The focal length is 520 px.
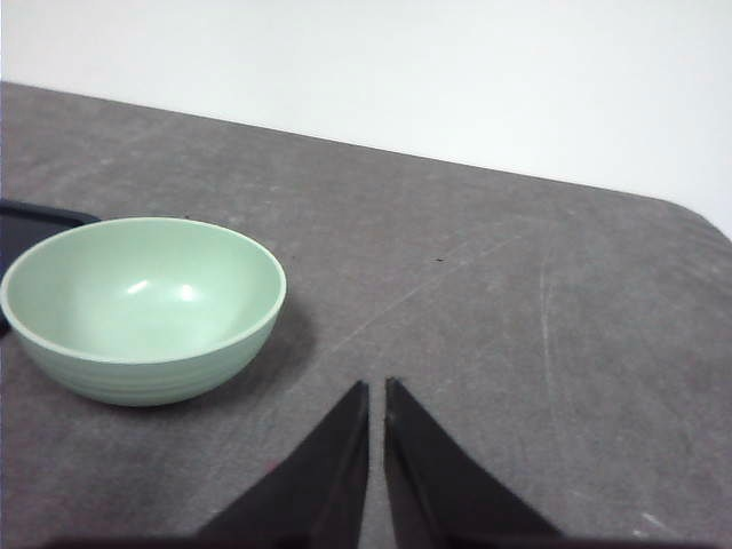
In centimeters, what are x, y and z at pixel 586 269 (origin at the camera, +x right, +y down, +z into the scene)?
(20.3, -0.4, 50.1)

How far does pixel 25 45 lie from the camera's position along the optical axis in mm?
647

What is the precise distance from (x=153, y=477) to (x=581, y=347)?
0.298 m

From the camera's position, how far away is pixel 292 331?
0.346 meters

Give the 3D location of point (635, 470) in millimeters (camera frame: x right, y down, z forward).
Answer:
(146, 111, 293)

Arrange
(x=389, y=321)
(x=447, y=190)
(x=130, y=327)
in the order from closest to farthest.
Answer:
(x=130, y=327)
(x=389, y=321)
(x=447, y=190)

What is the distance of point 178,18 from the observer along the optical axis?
62.5 cm

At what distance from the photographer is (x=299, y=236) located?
45.7 centimetres

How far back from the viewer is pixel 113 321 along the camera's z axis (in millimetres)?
323

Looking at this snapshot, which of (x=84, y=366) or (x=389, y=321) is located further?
(x=389, y=321)

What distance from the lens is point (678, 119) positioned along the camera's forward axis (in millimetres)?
662

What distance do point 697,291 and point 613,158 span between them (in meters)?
0.255

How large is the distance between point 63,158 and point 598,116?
2.022ft

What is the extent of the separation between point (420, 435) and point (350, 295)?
0.982 ft

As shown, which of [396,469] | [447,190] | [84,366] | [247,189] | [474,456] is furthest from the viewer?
[447,190]

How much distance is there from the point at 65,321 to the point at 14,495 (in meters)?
0.103

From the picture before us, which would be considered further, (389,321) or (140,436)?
(389,321)

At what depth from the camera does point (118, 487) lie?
0.231 metres

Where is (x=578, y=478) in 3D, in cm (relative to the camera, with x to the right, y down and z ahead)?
(10.9, 11.1, 28.1)

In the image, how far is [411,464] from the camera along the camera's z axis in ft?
0.277

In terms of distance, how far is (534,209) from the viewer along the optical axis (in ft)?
2.018

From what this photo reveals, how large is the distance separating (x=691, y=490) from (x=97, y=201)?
18.89 inches

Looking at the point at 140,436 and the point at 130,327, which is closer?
the point at 140,436
